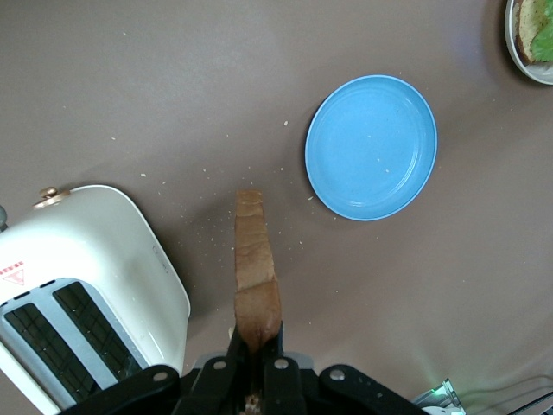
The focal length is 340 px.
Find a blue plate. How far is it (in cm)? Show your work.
Pixel: (371, 146)
Edges: (371, 75), (371, 220)
Size in pixels = 220 − 75 = 145 px
Actual size ≈ 19.9 cm
Distance = focal length × actual size / size in pixels = 340 × 19.9 / 145 = 46.7 cm
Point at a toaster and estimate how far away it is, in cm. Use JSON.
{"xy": [62, 303], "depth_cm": 29.4}
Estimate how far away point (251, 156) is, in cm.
44.9
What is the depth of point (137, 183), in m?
0.426
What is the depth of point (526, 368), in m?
0.686
